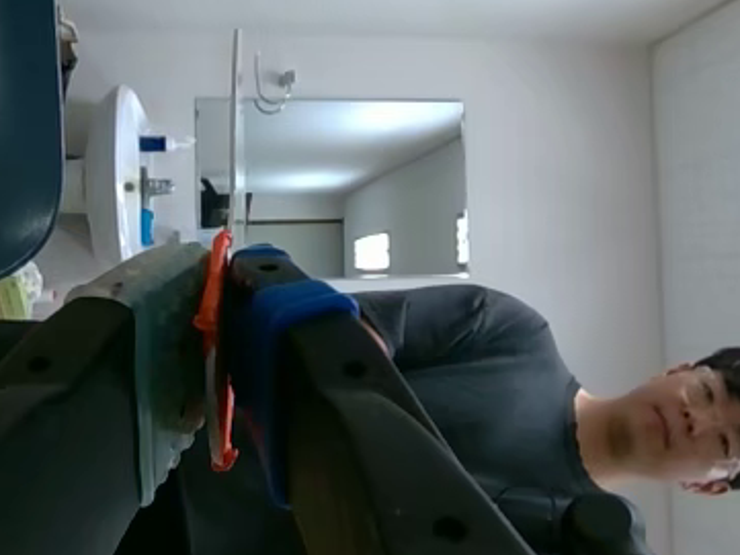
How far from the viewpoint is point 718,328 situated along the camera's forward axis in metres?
2.854

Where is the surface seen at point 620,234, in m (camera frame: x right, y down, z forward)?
(0.935, -0.164, 3.108)

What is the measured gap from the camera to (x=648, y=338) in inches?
123.05

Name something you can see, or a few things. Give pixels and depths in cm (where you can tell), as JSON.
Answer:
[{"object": "person", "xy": [654, 422], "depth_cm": 111.2}, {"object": "paddle", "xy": [238, 158]}]

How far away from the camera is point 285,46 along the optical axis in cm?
288.3

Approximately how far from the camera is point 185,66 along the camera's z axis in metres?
2.825

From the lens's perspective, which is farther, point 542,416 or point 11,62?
point 542,416

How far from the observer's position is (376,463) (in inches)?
2.94

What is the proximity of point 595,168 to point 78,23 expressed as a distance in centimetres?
195.4

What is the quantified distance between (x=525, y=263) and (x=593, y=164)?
17.96 inches

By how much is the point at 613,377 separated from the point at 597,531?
2.146 meters

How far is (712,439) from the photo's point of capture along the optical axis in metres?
1.081

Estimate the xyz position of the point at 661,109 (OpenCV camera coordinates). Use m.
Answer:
(1.085, -0.632, 3.085)

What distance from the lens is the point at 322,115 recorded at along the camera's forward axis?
9.921 feet

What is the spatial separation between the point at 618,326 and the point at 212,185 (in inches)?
63.53

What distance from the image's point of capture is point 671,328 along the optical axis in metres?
3.093
